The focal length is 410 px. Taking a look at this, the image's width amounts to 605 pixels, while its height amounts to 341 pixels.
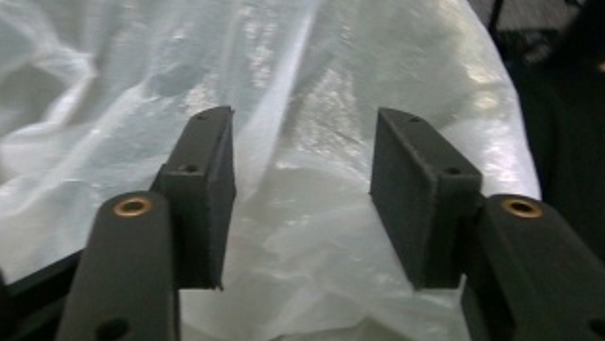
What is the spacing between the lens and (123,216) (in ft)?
0.228

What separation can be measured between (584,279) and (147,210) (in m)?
0.070

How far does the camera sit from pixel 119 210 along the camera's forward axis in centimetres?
7.1

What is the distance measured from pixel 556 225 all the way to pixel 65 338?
0.077 meters

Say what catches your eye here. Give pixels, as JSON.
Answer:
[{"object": "crumpled bag", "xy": [306, 69]}]

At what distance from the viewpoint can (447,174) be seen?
79mm

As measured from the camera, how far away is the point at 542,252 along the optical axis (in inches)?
2.64

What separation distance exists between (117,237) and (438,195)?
0.057 m

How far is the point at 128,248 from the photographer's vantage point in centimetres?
6.4

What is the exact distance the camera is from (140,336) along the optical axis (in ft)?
0.171

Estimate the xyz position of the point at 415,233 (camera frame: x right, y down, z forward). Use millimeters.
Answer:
(23, 13, 88)

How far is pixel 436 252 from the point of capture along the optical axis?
0.276ft

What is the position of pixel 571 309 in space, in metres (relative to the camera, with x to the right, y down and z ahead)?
(0.036, 0.019, 0.059)

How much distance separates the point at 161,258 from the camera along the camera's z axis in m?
0.063
